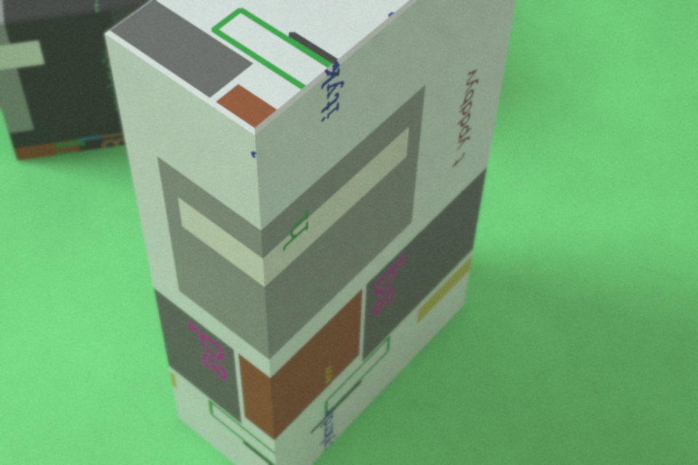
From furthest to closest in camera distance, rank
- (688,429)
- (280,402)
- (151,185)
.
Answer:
(688,429) → (280,402) → (151,185)

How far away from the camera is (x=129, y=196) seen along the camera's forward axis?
437mm

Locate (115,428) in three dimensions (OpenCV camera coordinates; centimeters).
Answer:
(-7.3, 6.1, 38.2)

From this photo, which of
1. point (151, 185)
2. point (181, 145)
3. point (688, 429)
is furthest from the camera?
point (688, 429)

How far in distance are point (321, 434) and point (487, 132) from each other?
104 millimetres

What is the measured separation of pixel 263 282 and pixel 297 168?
0.105ft

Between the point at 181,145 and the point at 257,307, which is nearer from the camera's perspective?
the point at 181,145

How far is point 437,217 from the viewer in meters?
0.343

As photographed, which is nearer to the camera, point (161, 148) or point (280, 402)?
point (161, 148)

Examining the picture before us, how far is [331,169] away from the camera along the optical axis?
271 millimetres

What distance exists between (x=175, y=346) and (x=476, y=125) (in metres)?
0.104

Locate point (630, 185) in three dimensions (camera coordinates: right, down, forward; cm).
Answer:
(10.2, -1.7, 44.4)

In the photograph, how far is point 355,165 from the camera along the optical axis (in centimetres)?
28.0

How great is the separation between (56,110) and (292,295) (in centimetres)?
17.3

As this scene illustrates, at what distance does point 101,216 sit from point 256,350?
14.6cm

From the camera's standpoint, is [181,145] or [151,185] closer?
[181,145]

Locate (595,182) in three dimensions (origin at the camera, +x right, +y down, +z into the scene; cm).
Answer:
(8.9, -1.8, 44.5)

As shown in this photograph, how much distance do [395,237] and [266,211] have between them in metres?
0.075

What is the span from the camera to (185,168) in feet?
0.871

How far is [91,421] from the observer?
383 mm

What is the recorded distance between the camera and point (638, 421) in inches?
15.23

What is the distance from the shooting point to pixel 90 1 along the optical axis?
0.399 m

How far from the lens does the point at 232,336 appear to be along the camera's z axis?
12.18 inches
